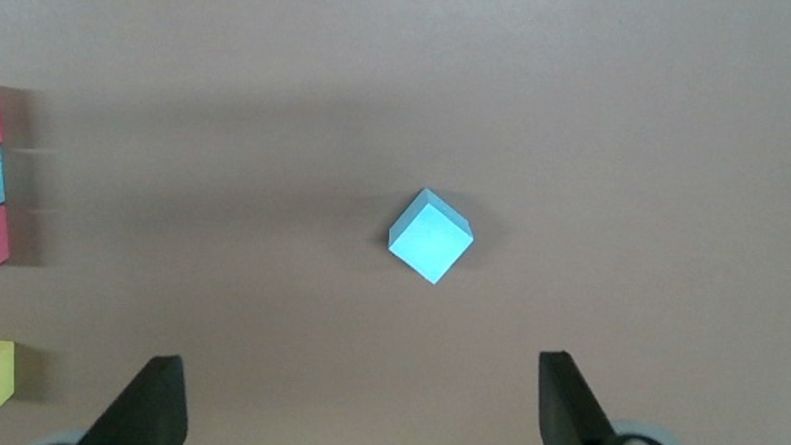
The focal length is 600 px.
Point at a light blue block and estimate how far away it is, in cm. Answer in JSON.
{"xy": [428, 236], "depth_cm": 57.8}
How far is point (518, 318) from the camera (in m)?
0.657
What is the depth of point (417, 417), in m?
0.678
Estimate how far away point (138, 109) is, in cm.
61.0
